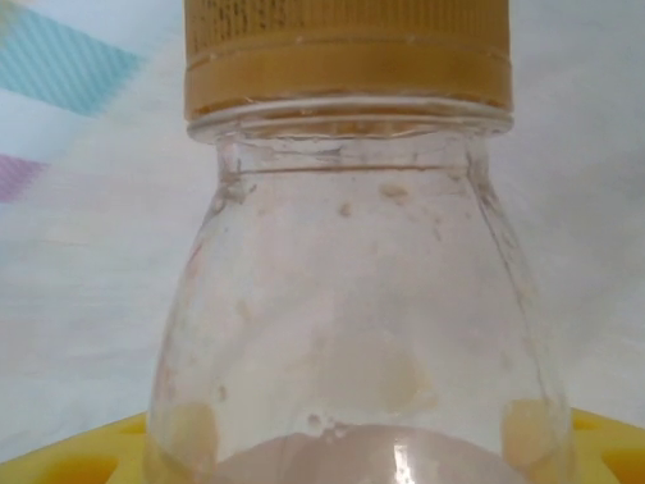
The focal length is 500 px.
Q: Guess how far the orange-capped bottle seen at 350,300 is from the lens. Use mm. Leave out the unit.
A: 67
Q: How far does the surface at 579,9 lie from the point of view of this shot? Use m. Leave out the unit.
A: 0.196
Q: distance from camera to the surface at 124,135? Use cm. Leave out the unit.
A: 40.2
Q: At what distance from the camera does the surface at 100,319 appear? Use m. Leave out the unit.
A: 0.394
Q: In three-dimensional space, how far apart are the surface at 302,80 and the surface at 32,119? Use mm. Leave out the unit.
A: 463
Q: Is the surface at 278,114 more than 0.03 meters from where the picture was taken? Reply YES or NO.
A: YES
